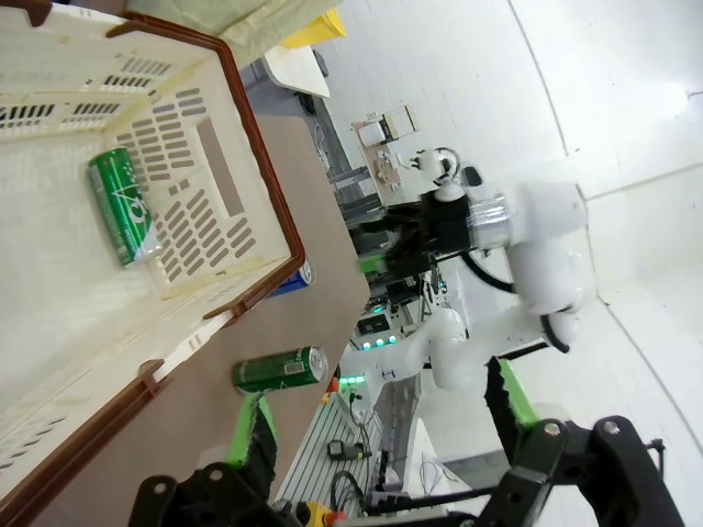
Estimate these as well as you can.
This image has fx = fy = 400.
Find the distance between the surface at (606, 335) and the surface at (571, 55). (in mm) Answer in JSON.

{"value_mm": 2908}

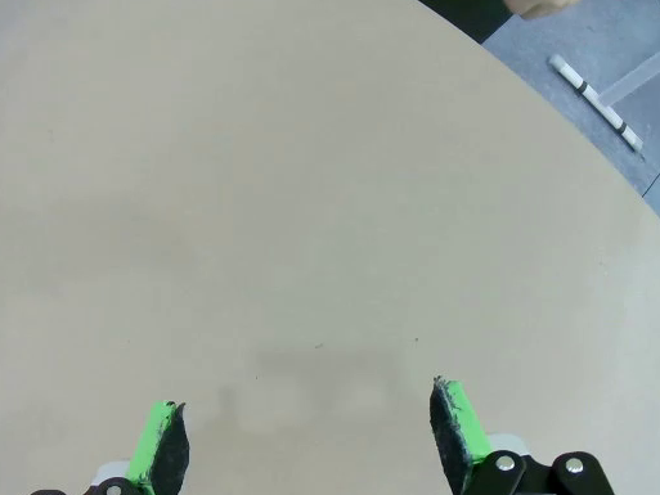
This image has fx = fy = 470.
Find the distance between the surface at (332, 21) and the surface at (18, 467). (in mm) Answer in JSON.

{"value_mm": 367}

